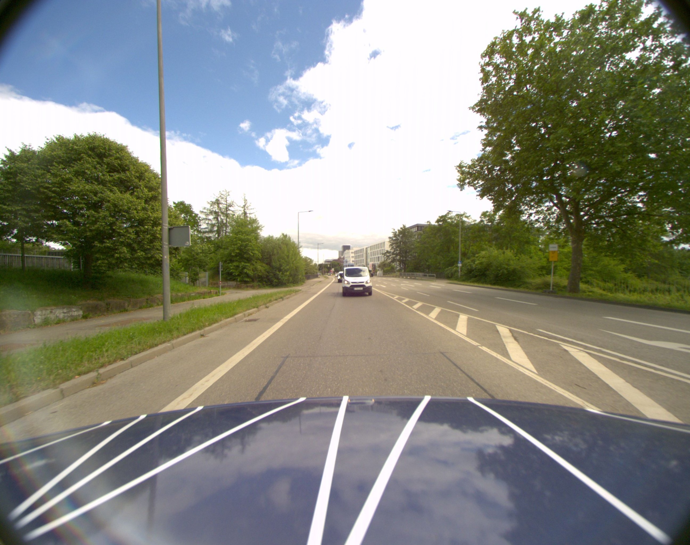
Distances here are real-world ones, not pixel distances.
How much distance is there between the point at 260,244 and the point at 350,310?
29.1 meters

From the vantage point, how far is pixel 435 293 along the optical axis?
17.8m

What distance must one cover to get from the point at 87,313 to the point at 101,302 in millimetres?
1278

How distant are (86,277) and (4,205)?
13.3 ft

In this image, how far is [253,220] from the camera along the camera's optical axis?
34.1 metres

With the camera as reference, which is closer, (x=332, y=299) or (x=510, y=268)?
(x=332, y=299)

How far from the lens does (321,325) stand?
7866 millimetres

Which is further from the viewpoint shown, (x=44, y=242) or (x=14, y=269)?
(x=14, y=269)

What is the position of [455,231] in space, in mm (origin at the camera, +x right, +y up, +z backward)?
(17272, 6962, -38488)

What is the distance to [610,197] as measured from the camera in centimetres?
1304

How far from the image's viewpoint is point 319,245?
235ft

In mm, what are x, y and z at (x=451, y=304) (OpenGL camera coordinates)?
(5236, -1439, -12036)

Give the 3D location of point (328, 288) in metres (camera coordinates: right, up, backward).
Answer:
(-1.85, -1.42, -25.39)

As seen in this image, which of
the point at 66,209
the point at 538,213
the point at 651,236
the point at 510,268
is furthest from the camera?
the point at 510,268

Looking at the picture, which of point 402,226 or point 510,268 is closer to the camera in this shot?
point 510,268

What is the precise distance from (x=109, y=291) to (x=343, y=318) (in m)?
13.7

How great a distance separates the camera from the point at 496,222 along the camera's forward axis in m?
37.0

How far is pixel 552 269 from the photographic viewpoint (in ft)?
111

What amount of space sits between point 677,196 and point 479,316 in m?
11.2

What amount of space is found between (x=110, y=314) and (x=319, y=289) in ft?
52.5

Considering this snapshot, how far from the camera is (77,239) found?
10256 mm

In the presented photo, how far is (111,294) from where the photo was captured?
13104mm

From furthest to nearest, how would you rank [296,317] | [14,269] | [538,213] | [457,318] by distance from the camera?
[538,213] → [14,269] → [296,317] → [457,318]
